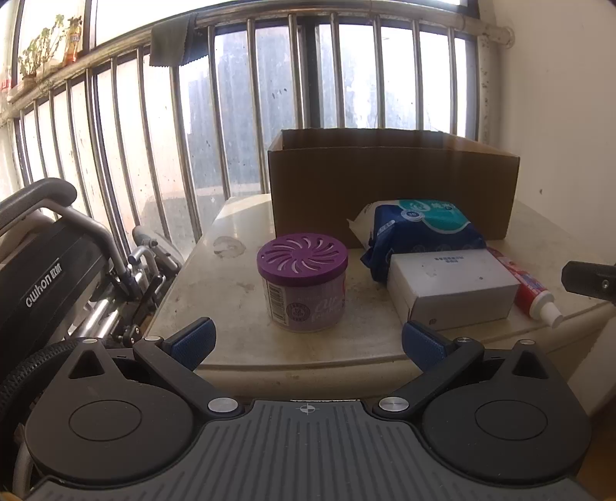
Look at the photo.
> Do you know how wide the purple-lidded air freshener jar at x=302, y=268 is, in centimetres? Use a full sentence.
The purple-lidded air freshener jar at x=302, y=268 measures 6.2 centimetres across.
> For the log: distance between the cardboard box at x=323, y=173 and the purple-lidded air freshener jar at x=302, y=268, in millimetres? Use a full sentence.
The distance of the cardboard box at x=323, y=173 from the purple-lidded air freshener jar at x=302, y=268 is about 129 millimetres.
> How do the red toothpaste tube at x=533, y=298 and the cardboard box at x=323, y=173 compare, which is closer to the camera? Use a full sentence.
Weighing the red toothpaste tube at x=533, y=298 against the cardboard box at x=323, y=173 for camera distance, the nearer is the red toothpaste tube.
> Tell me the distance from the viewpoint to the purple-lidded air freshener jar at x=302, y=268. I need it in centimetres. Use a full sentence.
The depth of the purple-lidded air freshener jar at x=302, y=268 is 21.1 centimetres.
